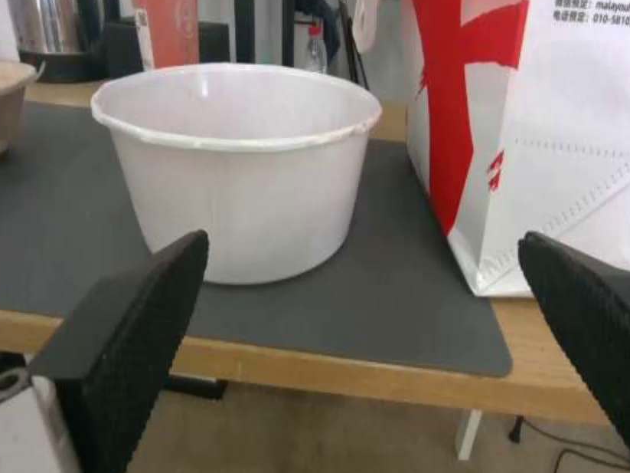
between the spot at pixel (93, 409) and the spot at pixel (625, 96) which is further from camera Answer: spot at pixel (625, 96)
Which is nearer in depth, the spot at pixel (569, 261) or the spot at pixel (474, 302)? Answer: spot at pixel (569, 261)
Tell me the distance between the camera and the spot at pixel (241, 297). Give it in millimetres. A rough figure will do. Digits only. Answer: 259
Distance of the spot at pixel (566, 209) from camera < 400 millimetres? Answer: yes
